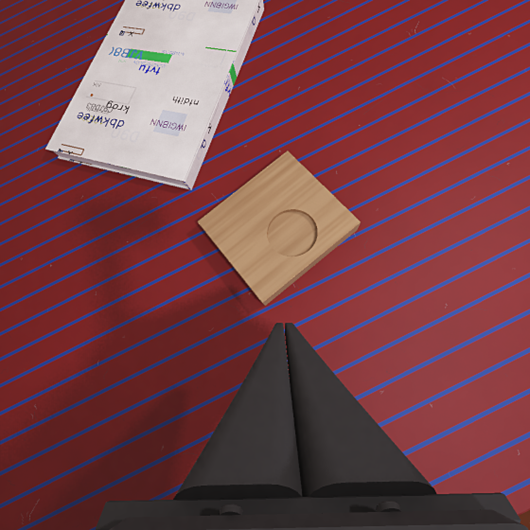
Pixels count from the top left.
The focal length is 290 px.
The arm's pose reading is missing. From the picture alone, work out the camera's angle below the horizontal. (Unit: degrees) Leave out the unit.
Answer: 74
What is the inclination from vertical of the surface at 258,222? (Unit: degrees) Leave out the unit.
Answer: 90
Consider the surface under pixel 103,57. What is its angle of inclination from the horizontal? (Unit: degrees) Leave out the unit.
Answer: 0
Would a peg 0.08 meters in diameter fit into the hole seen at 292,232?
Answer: No
